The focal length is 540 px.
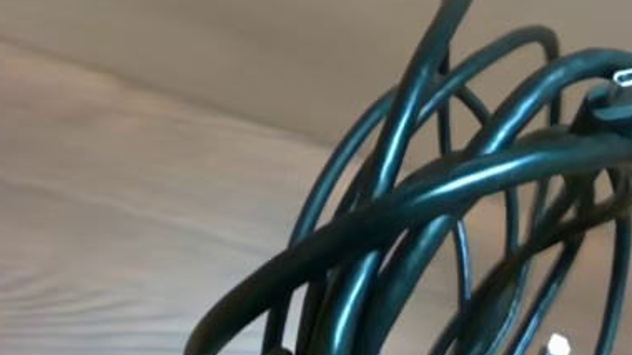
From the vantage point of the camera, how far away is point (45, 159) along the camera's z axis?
1.888ft

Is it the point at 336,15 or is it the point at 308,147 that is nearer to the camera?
the point at 336,15

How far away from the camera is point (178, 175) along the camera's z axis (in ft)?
2.01

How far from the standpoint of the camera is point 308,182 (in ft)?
2.17

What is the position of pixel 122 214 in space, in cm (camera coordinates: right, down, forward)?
(-20.4, 3.9, 57.1)

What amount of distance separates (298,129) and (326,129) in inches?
1.43

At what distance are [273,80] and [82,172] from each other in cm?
23.0

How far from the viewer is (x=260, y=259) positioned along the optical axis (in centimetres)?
59.3

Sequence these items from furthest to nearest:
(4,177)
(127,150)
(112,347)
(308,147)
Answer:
(308,147) → (127,150) → (4,177) → (112,347)

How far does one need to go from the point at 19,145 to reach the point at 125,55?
0.15 meters

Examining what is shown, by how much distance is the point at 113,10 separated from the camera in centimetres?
57.6

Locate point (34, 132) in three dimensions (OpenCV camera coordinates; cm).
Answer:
(-30.3, -4.8, 58.7)

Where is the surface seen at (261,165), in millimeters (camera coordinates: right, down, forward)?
(-64, -14, 653)

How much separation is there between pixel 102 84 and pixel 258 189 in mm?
222

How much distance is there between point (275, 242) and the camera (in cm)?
60.8

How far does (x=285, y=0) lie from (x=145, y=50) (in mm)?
188

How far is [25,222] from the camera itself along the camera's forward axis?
1.764 feet

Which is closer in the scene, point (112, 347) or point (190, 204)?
point (112, 347)

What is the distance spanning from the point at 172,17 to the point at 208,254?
0.25 metres

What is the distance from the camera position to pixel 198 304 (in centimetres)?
54.8

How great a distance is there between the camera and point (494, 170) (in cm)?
7.8

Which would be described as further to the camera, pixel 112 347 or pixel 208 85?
pixel 208 85

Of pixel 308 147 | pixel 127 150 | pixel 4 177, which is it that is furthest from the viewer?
pixel 308 147
